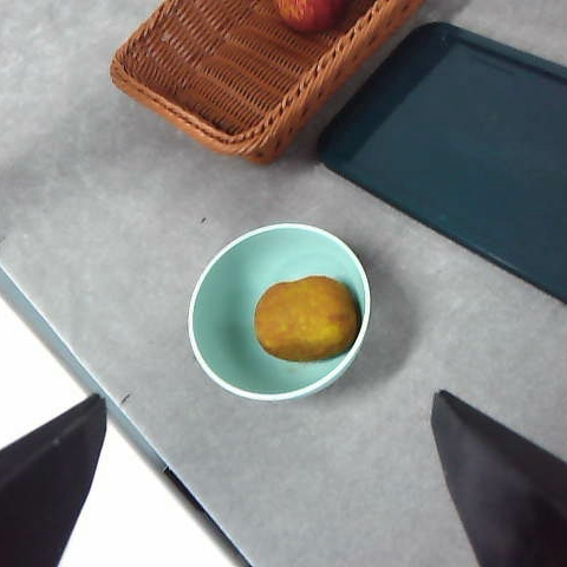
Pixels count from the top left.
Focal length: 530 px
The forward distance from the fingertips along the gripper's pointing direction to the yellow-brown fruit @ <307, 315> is 8.1 inches.
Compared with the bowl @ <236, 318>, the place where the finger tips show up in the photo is lower.
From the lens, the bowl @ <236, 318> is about 15.2 inches away.
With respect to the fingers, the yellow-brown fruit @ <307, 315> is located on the right.
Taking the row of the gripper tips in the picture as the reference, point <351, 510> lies below it.
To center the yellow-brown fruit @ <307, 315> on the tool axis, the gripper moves 0.9 inches to the right and 2.8 inches down.
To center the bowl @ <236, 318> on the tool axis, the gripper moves 0.9 inches to the left and 3.6 inches down.
